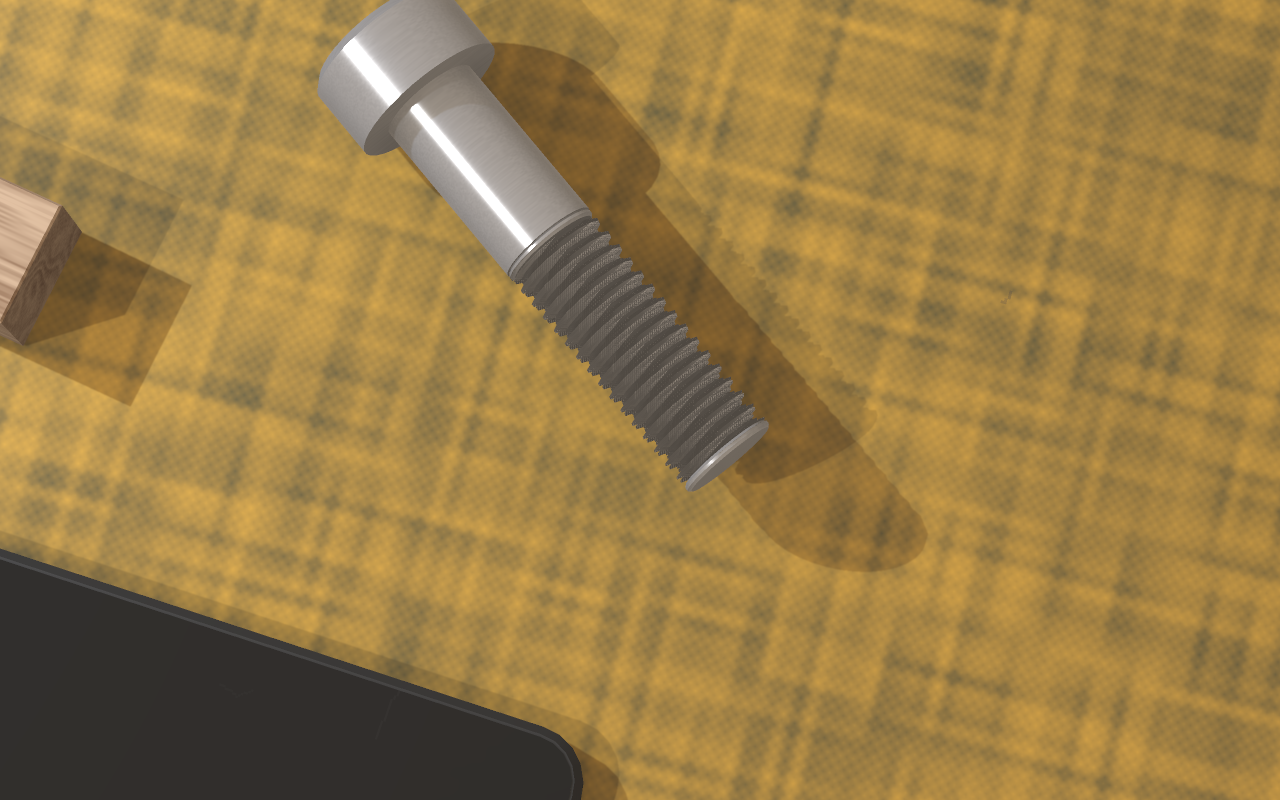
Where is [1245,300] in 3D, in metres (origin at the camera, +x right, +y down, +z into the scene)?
(0.115, -0.019, 0.547)

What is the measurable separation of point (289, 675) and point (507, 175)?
99 mm

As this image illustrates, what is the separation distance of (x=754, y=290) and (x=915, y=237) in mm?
32

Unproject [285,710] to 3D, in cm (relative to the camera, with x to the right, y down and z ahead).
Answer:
(-6.4, 5.6, 52.4)

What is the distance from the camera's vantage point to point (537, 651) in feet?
1.752

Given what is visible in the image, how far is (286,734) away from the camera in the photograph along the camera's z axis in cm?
52.3

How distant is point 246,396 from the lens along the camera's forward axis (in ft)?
1.781

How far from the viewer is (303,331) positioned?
54.5 cm

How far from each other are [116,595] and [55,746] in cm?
2.9

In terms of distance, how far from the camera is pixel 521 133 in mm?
532

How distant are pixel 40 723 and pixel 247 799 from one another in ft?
0.132

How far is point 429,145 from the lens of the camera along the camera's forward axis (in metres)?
0.529

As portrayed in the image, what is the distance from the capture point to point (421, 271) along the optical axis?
548mm

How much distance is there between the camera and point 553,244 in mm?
524
